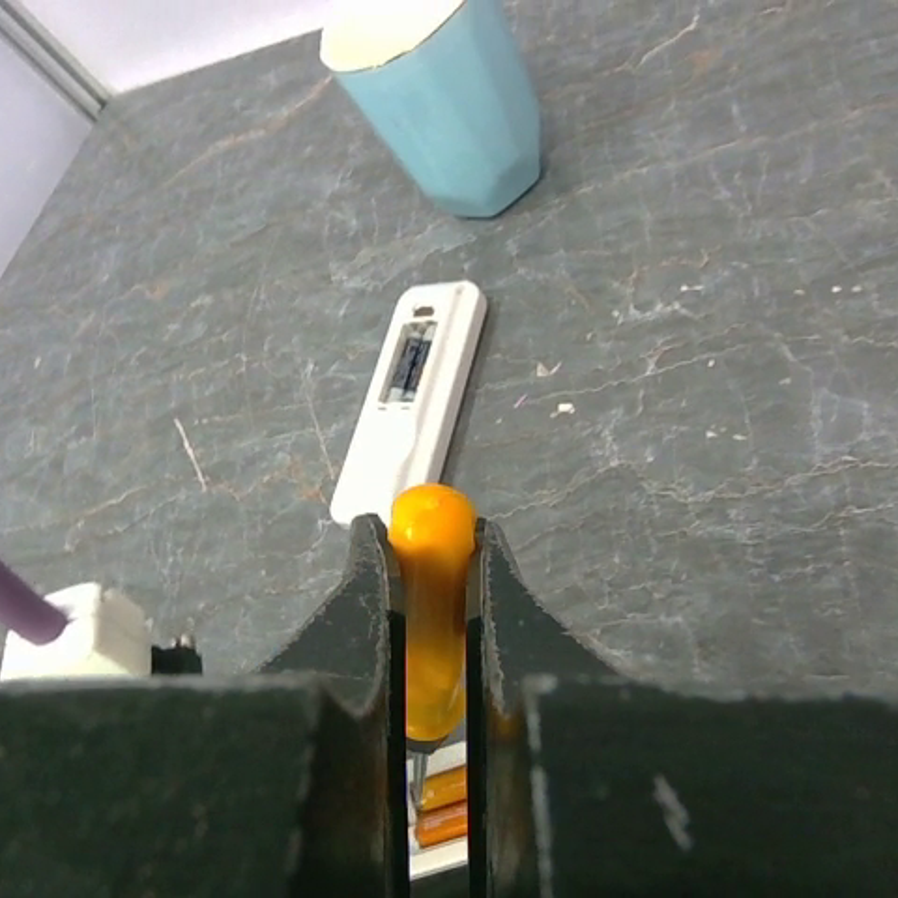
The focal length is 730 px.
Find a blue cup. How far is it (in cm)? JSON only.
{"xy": [449, 103], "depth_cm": 32.6}
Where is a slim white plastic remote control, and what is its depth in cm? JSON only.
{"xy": [421, 373], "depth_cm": 34.7}
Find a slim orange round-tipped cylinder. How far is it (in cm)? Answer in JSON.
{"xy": [434, 519], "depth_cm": 12.3}
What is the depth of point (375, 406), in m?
0.349
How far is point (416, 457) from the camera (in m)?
0.326
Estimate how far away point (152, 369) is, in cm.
48.9
